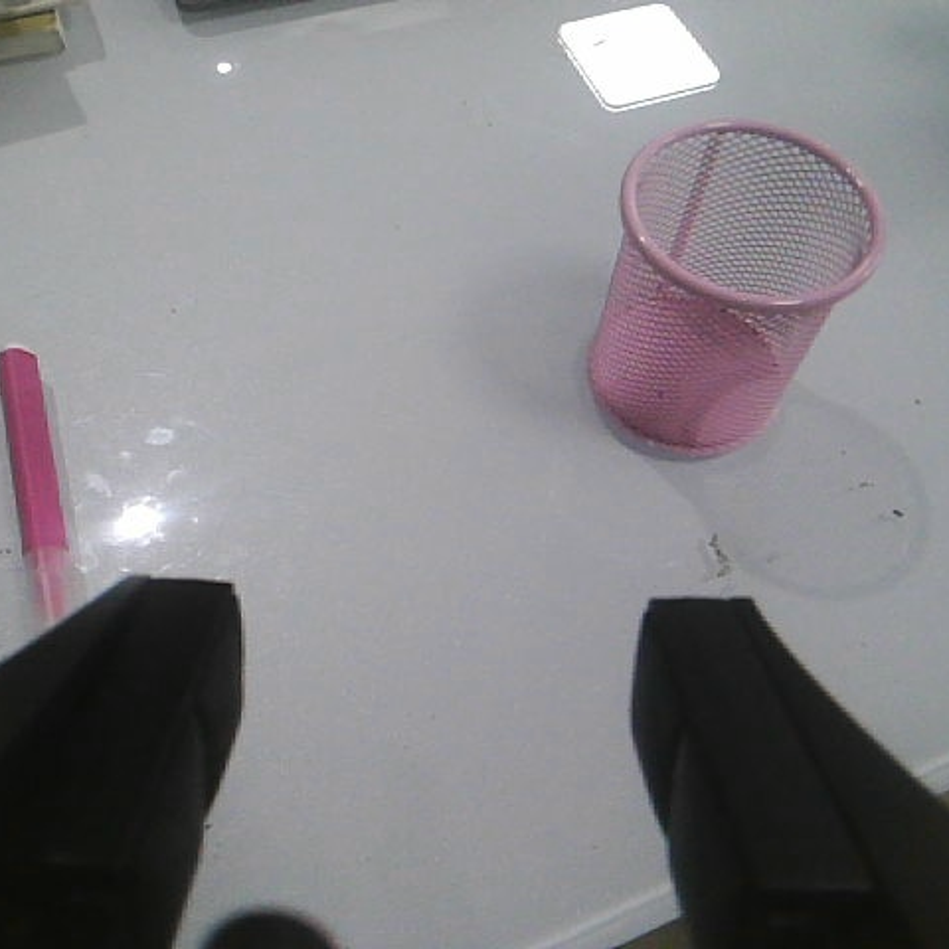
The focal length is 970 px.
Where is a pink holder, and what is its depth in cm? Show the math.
Position in the image: (752, 228)
Edges: (615, 417), (806, 138)
Span in the image = √((806 − 615)² + (417 − 138)²) = 338 px
Real span ≈ 12.4 cm
Distance = focal length × real span ÷ span in the image = 970 × 12.4 ÷ 338 = 35.6 cm
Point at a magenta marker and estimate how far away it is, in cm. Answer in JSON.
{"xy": [44, 538], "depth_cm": 35.4}
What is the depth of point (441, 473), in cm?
38.6
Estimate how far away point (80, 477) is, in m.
0.381
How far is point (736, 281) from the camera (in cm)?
39.6
